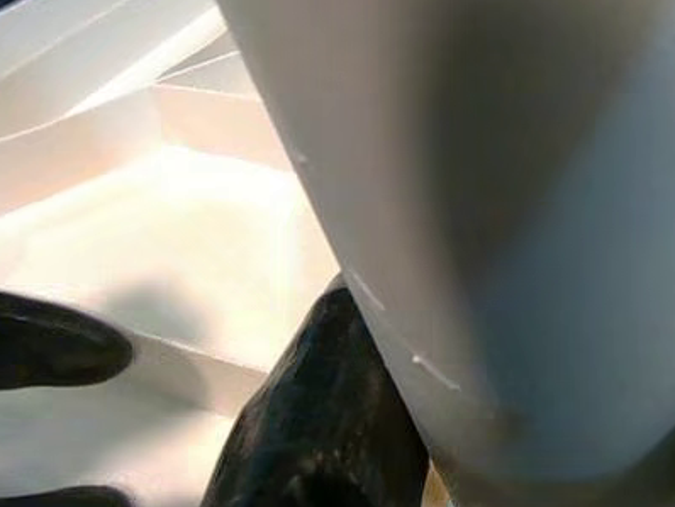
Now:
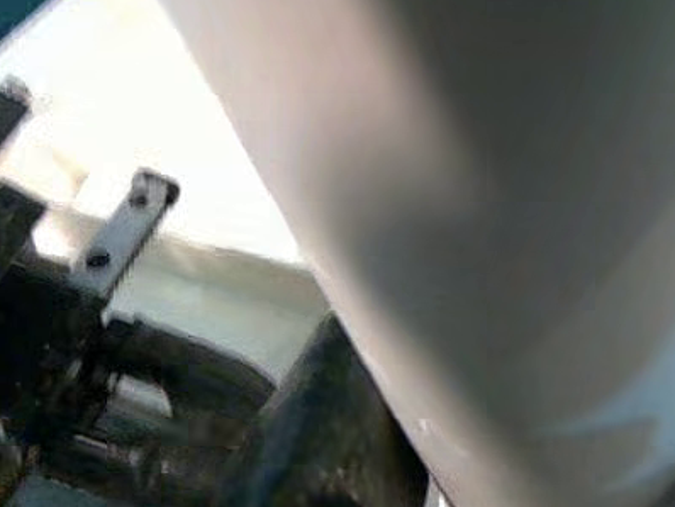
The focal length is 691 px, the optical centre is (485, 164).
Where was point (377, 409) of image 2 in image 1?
on the gripper
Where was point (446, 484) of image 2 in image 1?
on the gripper
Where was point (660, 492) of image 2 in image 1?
on the gripper
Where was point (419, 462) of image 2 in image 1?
on the gripper
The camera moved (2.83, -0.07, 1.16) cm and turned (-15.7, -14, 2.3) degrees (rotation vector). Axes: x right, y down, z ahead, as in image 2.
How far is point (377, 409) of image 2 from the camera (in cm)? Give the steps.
In image 1: it moves with the camera, so can't triangulate
Estimated depth ~ 6.2 cm
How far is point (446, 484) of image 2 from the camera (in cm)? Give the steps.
In image 1: it moves with the camera, so can't triangulate
Estimated depth ~ 6.6 cm
